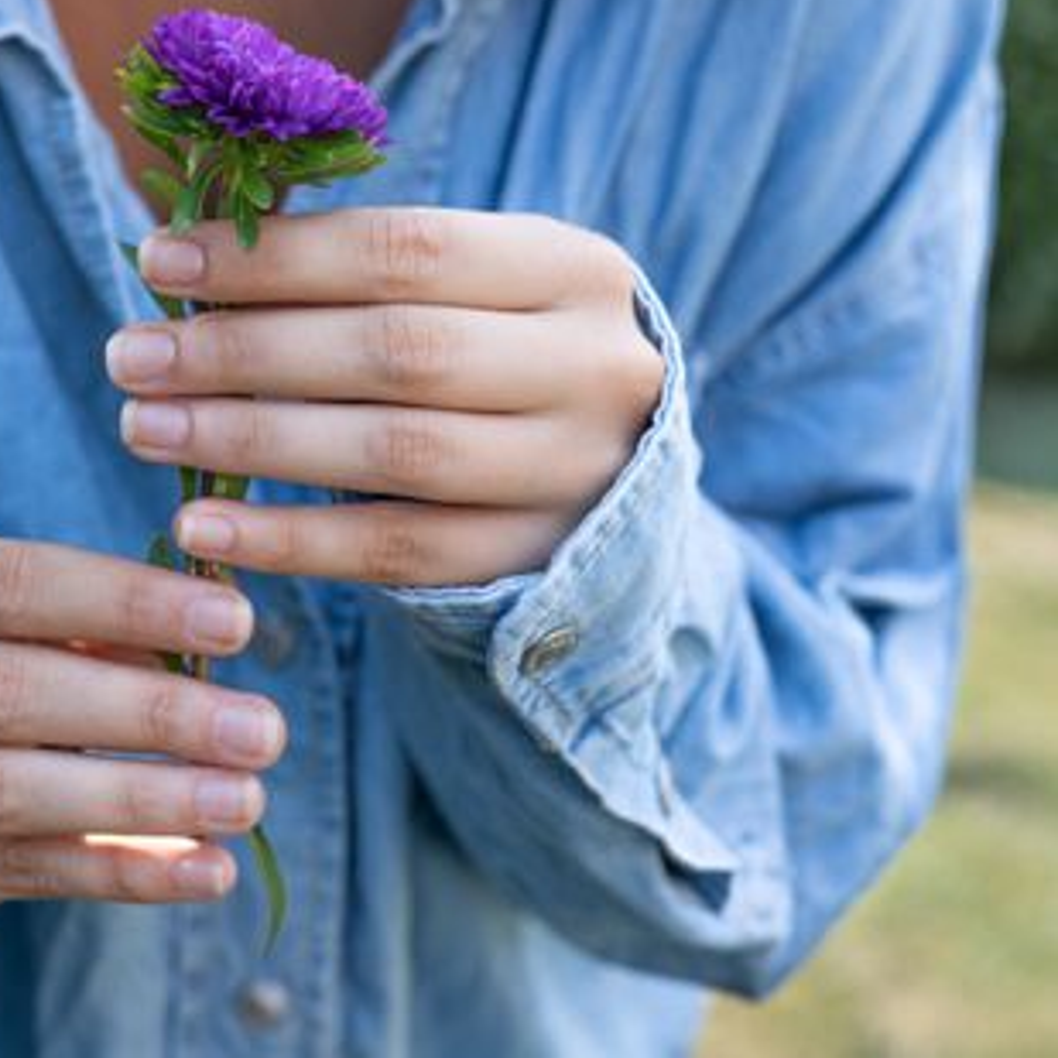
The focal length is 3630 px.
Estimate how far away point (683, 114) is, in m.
0.819
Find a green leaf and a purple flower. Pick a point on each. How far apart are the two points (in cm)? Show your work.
Green leaf: at (272, 888), depth ≈ 71.3 cm
Purple flower: at (258, 80), depth ≈ 63.1 cm
Offset in the image plane ≈ 15.0 cm
Depth offset = 71.3 − 63.1 = 8.2 cm
Straight-line distance = √(offset in the image plane² + depth offset²) = √(15.0² + 8.2²) = 17.1 cm
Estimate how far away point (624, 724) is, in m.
0.746
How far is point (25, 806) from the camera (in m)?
0.722
